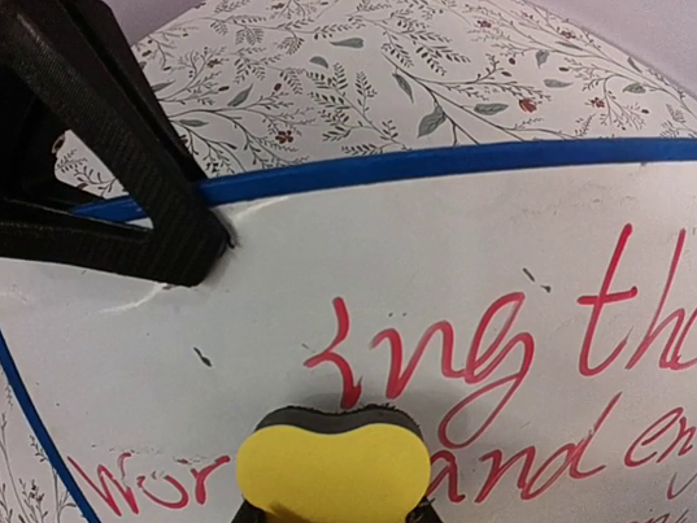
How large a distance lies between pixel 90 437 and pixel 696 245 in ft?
0.599

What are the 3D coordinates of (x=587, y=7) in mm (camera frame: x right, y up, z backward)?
(271, 288, -395)

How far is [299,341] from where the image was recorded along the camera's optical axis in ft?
0.331

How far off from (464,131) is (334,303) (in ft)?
0.872

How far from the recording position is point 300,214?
0.305ft

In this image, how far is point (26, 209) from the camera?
86 millimetres

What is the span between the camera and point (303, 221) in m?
0.093

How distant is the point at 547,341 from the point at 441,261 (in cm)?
3.6

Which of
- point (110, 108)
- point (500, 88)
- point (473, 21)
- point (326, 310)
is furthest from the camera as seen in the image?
point (473, 21)

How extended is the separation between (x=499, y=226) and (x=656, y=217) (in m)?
0.044

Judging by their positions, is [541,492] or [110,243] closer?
[110,243]

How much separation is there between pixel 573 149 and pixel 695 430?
0.113m

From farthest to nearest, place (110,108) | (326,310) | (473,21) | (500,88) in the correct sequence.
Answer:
(473,21)
(500,88)
(326,310)
(110,108)

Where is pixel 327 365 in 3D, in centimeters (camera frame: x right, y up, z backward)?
(-0.5, -2.4, -10.3)

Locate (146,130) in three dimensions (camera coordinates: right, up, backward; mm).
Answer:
(-42, 27, -82)

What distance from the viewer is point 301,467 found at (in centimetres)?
7.8

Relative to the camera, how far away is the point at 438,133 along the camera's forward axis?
32.3cm

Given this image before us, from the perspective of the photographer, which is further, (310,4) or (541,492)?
(310,4)

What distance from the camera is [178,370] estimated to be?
0.103 metres

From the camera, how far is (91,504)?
0.397 ft

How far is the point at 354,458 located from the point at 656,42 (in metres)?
0.517

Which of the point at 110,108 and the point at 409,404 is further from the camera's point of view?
the point at 409,404

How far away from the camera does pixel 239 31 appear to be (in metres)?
0.411
